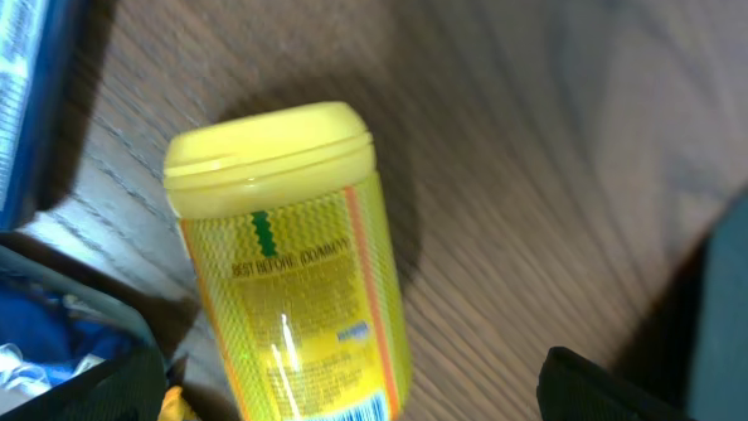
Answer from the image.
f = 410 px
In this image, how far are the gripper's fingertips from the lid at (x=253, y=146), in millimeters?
55 mm
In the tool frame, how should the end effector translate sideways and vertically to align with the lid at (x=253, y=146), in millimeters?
Left by 20 mm and up by 48 mm
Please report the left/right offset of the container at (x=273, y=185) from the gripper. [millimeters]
Left by 16 mm
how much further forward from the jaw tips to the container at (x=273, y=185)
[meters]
0.015 m
